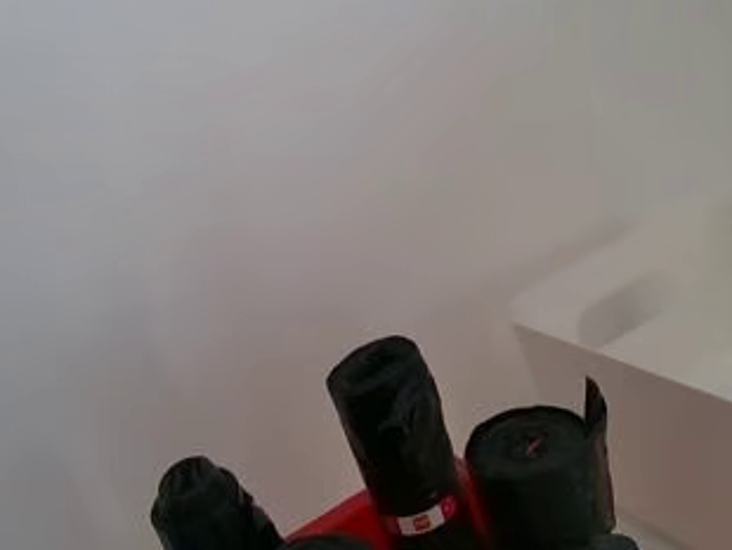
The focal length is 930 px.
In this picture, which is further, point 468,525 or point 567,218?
point 567,218

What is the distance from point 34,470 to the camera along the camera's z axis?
48.7 centimetres

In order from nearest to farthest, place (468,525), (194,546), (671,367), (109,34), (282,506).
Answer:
(194,546), (468,525), (109,34), (282,506), (671,367)

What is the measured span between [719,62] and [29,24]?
1.575ft

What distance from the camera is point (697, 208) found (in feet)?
1.951

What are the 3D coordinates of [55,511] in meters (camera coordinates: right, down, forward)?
(-0.166, 0.126, 0.496)

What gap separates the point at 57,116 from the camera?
46.7cm

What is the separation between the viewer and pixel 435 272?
59.3 centimetres

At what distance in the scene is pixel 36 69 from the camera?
1.503 ft

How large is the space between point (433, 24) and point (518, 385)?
0.249 metres

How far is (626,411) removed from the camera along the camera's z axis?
1.500 feet

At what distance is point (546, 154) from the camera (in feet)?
2.033

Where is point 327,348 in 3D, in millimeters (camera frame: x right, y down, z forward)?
(-24, 44, 564)

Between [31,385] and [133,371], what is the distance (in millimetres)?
53

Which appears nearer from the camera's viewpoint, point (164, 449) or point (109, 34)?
point (109, 34)

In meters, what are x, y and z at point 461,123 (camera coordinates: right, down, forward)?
(0.060, -0.094, 0.584)

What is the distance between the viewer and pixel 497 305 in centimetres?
62.0

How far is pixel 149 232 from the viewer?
499mm

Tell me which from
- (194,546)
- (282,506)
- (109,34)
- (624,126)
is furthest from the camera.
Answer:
(624,126)

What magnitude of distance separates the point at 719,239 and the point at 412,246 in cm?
19.8

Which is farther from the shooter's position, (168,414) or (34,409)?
(168,414)

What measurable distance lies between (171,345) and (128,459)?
0.067 metres
